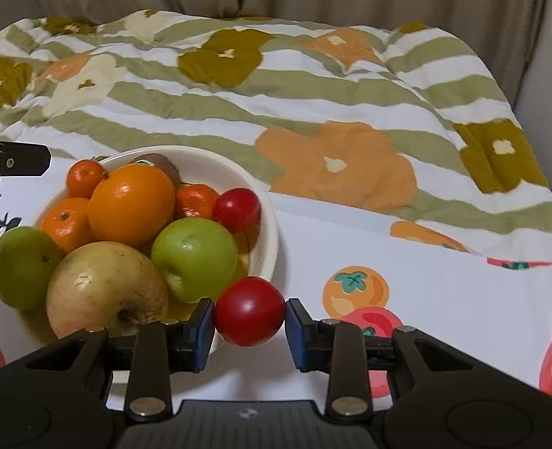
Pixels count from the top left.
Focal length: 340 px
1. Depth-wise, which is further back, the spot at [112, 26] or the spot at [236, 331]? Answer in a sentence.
I think the spot at [112, 26].
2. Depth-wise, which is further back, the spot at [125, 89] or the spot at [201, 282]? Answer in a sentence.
I think the spot at [125, 89].
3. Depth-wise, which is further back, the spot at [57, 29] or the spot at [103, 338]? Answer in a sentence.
I think the spot at [57, 29].
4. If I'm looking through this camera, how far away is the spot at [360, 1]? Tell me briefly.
Maybe 0.953 m.
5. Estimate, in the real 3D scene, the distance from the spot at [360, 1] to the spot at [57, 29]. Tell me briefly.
Approximately 1.169 m.
